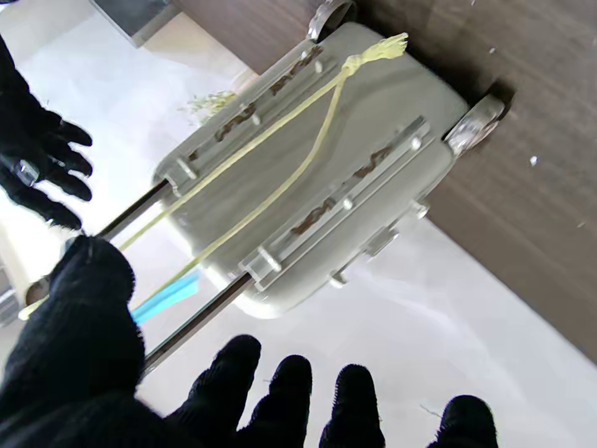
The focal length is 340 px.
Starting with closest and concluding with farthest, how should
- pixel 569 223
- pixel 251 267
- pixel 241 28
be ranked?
1. pixel 251 267
2. pixel 569 223
3. pixel 241 28

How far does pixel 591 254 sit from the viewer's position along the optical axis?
1.142 ft

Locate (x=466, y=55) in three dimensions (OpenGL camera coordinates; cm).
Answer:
(13.6, 13.8, -30.5)

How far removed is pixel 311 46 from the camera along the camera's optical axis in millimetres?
326

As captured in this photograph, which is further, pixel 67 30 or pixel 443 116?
pixel 67 30

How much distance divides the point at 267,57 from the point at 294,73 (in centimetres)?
29.0

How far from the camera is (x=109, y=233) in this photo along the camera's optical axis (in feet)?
0.89

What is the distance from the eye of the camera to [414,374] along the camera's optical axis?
432 millimetres

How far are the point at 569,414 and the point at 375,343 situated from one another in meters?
0.22

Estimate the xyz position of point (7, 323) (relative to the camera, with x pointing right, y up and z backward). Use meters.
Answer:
(-0.462, -0.157, -0.475)

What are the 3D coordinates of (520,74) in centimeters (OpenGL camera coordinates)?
(16.6, 11.3, -28.5)

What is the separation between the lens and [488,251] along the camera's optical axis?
0.46 m

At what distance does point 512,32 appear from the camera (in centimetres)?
27.3

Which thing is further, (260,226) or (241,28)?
(241,28)

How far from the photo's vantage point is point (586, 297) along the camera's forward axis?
387 millimetres

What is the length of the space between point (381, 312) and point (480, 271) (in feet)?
0.48

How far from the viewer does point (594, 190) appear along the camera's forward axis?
0.997 ft

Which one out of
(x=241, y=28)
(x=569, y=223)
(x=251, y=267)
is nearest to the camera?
(x=251, y=267)

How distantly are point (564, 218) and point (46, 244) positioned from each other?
69.0 cm

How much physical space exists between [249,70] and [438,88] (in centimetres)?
42.1

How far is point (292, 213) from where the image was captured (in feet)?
0.89

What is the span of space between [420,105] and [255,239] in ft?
0.57

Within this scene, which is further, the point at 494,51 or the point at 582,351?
the point at 582,351
